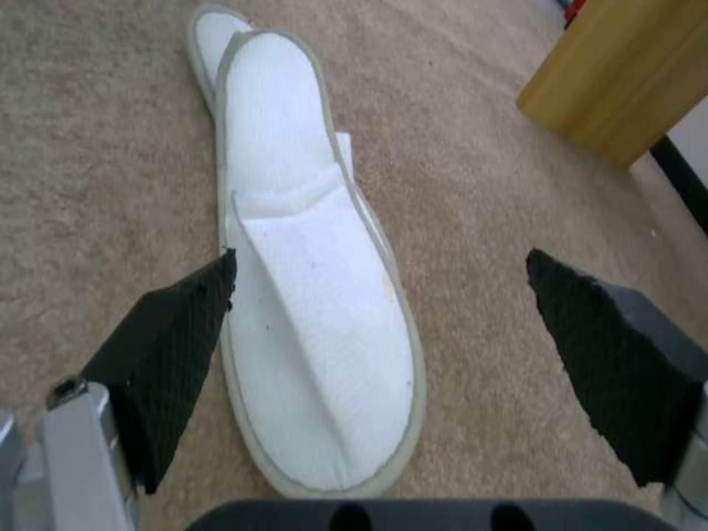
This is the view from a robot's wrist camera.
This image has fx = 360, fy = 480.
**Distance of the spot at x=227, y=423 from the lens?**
Approximately 181 mm.

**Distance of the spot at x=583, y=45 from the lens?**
Approximately 564 mm.

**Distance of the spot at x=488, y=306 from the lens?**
Approximately 313 mm.

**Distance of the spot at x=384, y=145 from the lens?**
Approximately 352 mm.

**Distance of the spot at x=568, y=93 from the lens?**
Approximately 608 mm.

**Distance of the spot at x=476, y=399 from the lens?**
Approximately 260 mm.

